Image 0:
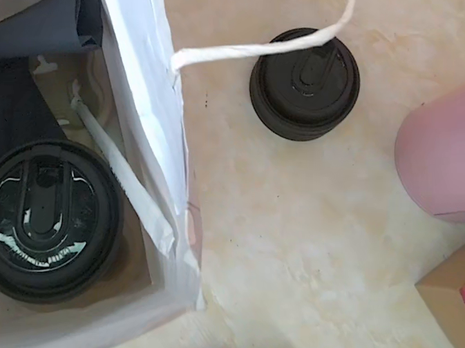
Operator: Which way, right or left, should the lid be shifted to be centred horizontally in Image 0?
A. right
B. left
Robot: B
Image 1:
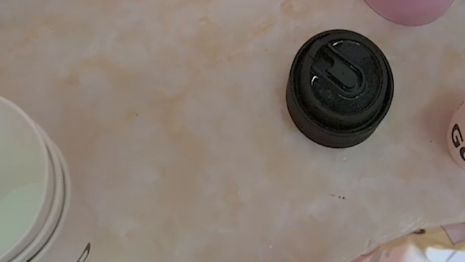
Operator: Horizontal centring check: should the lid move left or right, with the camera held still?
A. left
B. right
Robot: A
